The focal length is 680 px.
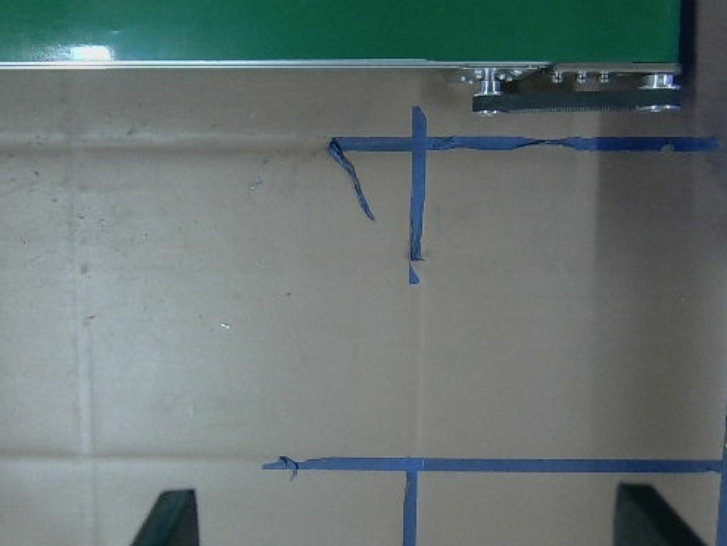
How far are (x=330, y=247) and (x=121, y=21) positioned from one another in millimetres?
202

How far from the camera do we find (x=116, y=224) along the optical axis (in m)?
0.49

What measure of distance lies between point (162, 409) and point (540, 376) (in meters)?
0.28

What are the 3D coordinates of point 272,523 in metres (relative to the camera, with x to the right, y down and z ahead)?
(-0.069, 0.191, 0.523)

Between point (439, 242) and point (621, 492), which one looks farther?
point (439, 242)

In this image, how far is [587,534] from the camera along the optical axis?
52.6cm

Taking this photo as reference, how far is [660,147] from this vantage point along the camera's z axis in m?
0.49

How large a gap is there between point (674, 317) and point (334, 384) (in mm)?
254

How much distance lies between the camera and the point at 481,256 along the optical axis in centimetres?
49.7

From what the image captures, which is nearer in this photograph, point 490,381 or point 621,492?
point 621,492

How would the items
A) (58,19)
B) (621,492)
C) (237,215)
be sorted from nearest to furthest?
(621,492), (58,19), (237,215)

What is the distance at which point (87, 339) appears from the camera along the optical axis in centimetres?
50.2

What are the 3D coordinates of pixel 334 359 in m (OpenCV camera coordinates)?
(-0.021, 0.064, 0.506)

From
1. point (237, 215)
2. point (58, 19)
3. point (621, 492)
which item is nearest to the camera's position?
point (621, 492)

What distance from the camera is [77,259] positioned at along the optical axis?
49.5 centimetres

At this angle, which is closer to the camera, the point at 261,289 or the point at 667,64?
the point at 667,64

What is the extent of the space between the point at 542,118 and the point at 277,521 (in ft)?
1.17

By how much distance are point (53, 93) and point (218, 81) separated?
11.8 cm

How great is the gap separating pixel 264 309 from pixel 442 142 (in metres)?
0.18

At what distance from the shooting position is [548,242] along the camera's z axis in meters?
0.50

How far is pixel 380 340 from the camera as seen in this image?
1.656ft

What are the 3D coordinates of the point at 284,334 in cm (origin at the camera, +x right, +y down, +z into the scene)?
(-5.8, 4.6, 50.4)

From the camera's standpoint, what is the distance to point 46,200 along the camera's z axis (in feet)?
1.60
